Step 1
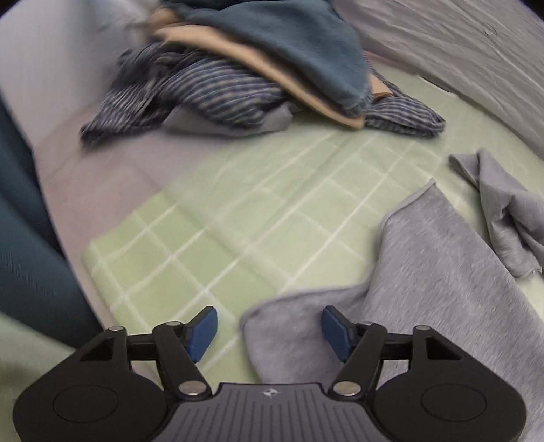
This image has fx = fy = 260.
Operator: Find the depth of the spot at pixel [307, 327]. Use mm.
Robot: About 150 millimetres from the camera.
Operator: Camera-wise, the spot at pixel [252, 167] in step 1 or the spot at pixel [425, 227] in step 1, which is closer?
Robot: the spot at pixel [425, 227] in step 1
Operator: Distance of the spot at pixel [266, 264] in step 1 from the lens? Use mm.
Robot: Maybe 178 millimetres.
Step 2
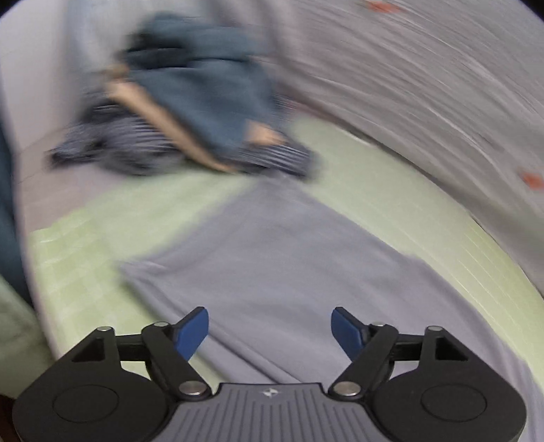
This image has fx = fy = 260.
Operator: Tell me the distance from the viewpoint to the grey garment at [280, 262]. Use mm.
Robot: Close to 290 millimetres.
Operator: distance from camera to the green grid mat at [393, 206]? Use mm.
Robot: Its depth is about 408 millimetres.
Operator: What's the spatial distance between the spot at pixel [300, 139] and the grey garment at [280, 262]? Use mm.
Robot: About 292 millimetres apart.
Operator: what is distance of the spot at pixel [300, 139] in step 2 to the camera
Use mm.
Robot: 493 millimetres or so.
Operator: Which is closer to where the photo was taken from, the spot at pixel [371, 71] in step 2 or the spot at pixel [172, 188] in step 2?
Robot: The spot at pixel [172, 188] in step 2, it seems.
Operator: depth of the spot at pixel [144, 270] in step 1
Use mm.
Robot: Depth: 173 millimetres.
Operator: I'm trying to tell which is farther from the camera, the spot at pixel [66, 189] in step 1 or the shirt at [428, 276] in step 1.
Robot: It's the spot at pixel [66, 189] in step 1.
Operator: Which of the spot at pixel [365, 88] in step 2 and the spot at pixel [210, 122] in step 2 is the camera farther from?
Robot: It's the spot at pixel [365, 88] in step 2.
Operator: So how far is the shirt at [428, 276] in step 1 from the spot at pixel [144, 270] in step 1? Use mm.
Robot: They're about 207 millimetres apart.
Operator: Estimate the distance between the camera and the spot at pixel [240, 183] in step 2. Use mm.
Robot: I'd say 370 millimetres.
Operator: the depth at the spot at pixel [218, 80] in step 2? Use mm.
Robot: Roughly 370 millimetres.
